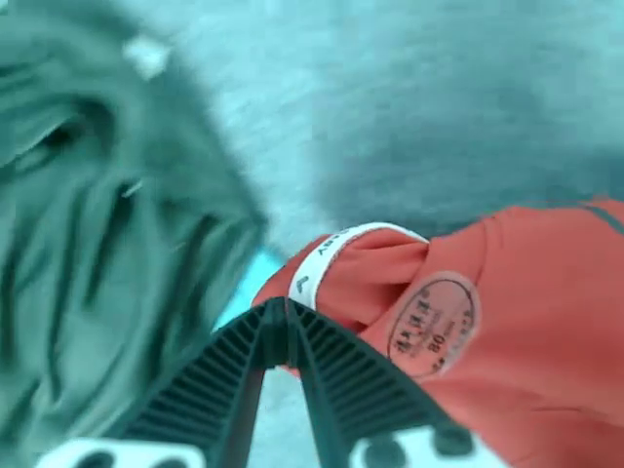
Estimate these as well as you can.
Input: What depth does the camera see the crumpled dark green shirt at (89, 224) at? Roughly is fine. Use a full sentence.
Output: The crumpled dark green shirt at (89, 224) has a depth from the camera of 17 cm.
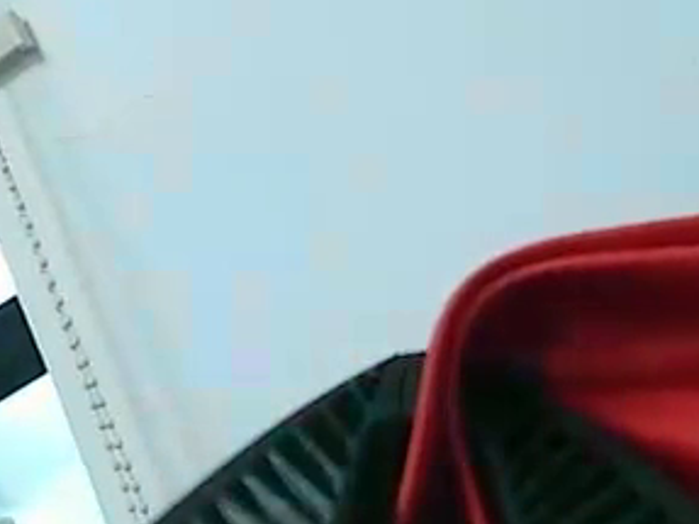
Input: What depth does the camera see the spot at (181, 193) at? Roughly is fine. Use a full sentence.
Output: The spot at (181, 193) has a depth from the camera of 54 cm.
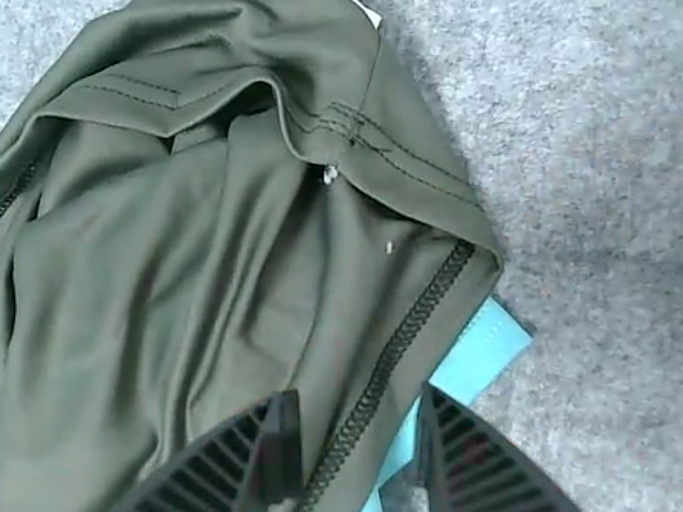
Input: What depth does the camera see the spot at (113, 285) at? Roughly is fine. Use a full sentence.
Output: The spot at (113, 285) has a depth from the camera of 19 cm.
